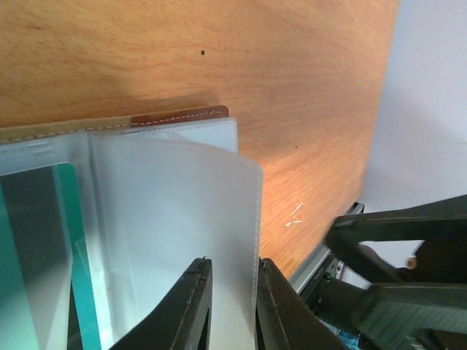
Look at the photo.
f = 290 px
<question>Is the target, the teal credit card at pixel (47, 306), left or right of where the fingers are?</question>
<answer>Pretty sure it's left.</answer>
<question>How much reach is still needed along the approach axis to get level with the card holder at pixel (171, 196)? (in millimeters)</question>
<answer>15 mm from the fingertips.</answer>
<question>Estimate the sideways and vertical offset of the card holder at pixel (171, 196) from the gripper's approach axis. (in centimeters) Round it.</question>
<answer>It's 2 cm left and 2 cm up in the gripper's frame.</answer>
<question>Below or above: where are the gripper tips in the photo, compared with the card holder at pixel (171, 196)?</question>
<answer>The gripper tips appear below the card holder at pixel (171, 196) in the photo.</answer>
